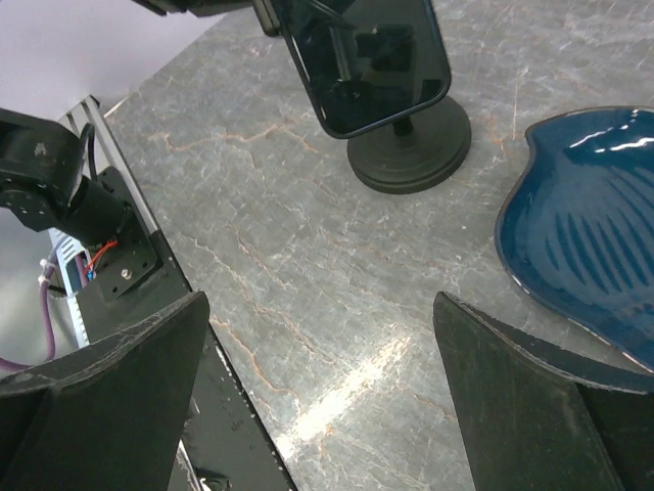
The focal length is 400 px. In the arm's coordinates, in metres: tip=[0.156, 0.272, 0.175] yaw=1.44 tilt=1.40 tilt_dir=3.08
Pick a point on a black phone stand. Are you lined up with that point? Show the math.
Black phone stand: pixel (407, 155)
Where the gripper would land if it went straight down: (402, 384)
Error right in the picture ~ 0.027 m
Error up in the picture ~ 0.185 m
Picture right, in the arm's axes = (cos(yaw), sin(yaw)) = (cos(1.44), sin(1.44)) = (0.130, 0.991)
Picture up, in the arm's axes = (-sin(yaw), cos(yaw)) = (-0.991, 0.130)
Move = error right * picture right + error up * picture up = 0.027 * (0.130, 0.991) + 0.185 * (-0.991, 0.130) = (-0.180, 0.051) m
Goal = tip + move = (0.156, 0.272) + (-0.180, 0.051) = (-0.024, 0.323) m
Length of the move = sqrt((-0.180)**2 + 0.051**2) = 0.187 m
Lined up (within 0.02 m)? 0.187 >= 0.02, so no
